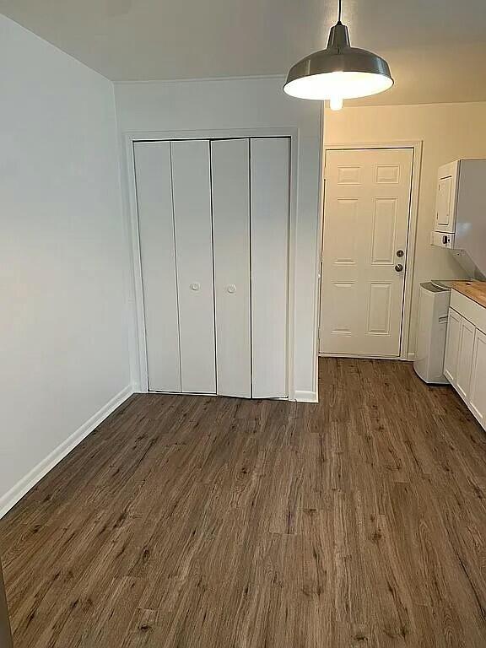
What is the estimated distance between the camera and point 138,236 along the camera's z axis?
4086 mm

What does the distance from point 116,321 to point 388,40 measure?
2.70m

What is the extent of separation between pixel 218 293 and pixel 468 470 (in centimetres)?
222

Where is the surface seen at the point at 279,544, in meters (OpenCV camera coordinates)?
(0.18, 1.05, 2.38)

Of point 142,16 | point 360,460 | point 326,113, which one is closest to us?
point 142,16

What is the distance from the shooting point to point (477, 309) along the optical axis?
3555 millimetres

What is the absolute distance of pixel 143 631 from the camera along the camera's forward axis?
74.4 inches

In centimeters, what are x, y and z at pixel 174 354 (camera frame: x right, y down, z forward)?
(-59, 26, 429)

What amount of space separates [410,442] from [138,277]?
2466 millimetres

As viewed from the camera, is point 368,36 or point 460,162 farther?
point 460,162

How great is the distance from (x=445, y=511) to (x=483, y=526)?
0.19m

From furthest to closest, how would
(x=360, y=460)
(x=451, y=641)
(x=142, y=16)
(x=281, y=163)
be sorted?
1. (x=281, y=163)
2. (x=360, y=460)
3. (x=142, y=16)
4. (x=451, y=641)

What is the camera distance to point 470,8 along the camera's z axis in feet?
7.86

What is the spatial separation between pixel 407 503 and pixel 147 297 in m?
2.57

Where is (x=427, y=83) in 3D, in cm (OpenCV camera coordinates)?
(140, -182, 377)

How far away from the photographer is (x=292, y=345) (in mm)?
4066

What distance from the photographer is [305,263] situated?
3.89 meters

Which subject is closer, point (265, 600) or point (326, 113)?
point (265, 600)

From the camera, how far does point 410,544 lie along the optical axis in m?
2.37

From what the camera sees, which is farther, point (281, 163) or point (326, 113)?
point (326, 113)

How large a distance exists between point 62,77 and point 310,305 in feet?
7.66

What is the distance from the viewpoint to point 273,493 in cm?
281

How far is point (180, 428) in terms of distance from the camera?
3.68 meters
